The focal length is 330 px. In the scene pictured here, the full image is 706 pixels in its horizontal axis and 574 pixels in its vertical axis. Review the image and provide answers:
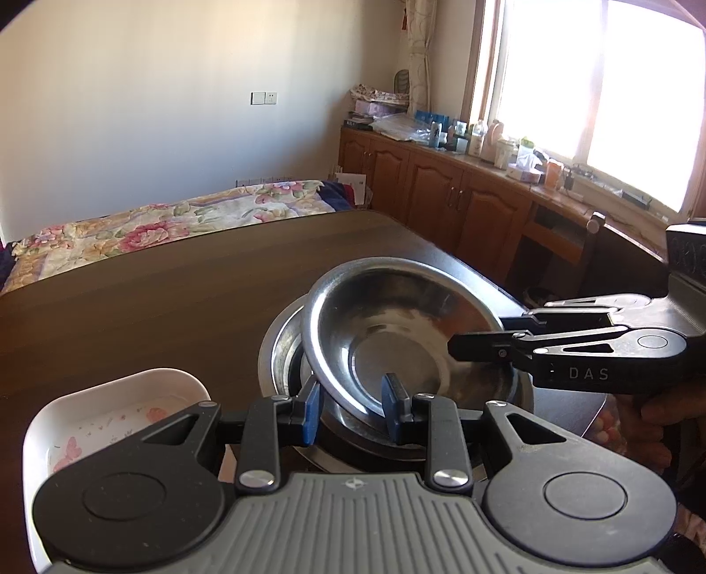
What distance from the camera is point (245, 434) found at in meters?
0.08

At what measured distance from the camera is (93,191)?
1.42 metres

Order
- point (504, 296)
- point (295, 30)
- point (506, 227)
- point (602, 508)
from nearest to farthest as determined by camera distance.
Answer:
point (602, 508) → point (504, 296) → point (506, 227) → point (295, 30)

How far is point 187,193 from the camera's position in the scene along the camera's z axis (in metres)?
1.81

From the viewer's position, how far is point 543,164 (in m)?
1.23

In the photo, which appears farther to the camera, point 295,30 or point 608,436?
point 295,30

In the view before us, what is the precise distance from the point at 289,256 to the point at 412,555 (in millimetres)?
378

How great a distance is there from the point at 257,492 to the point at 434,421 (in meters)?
0.05

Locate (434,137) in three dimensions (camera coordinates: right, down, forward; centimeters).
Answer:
(42.3, -90.0, 155.1)

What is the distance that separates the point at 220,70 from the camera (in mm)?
1464

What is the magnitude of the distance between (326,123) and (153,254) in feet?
6.77

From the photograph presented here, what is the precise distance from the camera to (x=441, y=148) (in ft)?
5.22

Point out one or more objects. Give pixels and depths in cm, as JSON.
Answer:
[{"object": "steel bowl", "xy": [397, 336], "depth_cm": 21.2}, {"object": "white floral dish", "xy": [110, 411], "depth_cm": 16.9}, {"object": "dark table", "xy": [154, 300], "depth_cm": 29.5}]

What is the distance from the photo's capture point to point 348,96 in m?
1.99

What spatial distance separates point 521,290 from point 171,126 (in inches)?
84.32

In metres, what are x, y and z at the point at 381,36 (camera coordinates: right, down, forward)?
(0.184, -1.952, 1.776)

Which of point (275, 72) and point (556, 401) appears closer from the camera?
point (556, 401)

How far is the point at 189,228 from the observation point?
40.40 inches
